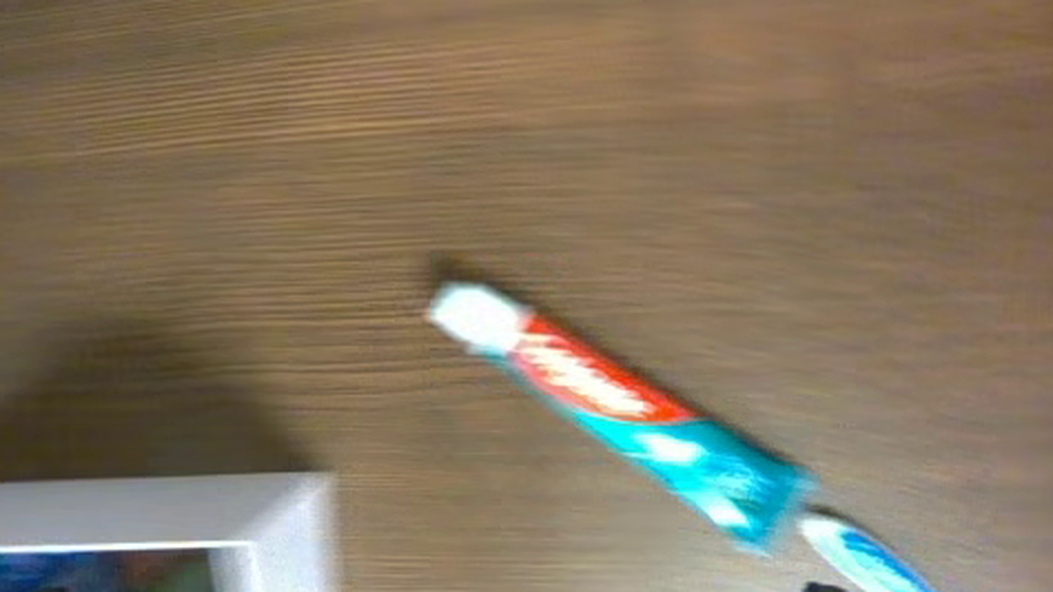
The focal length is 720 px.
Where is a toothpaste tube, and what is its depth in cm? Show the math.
Location: (748, 488)
Edge pixels: (430, 305), (787, 515)
Size in the image = √((787 - 430)² + (515 - 305)²) = 414 px
True size ≈ 15.0 cm
Distance from the camera = focal length · true size / size in the image = 720 · 15.0 / 414 = 26.1 cm
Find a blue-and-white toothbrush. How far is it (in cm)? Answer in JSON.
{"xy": [852, 548], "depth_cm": 25.9}
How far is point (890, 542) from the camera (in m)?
0.261
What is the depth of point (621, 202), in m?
0.265
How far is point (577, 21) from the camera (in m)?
0.262
